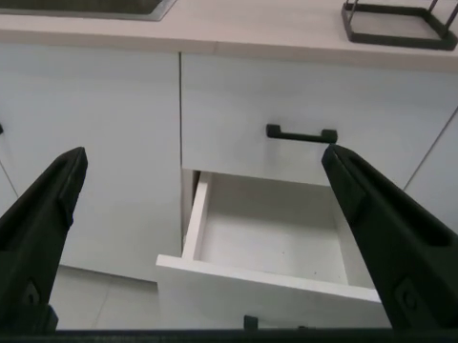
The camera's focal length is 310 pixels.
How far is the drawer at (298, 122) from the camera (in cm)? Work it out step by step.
Real span ≈ 36.2 cm
Edges: (182, 114), (439, 132)
Apparent span = sqrt((439 - 182)^2 + (132 - 114)^2) = 258 px
Distance = focal length * real span / apparent span = 310 * 36.2 / 258 = 43.5 cm
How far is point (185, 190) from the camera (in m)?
0.589
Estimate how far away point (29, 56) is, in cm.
45.8
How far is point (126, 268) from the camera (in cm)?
79.4
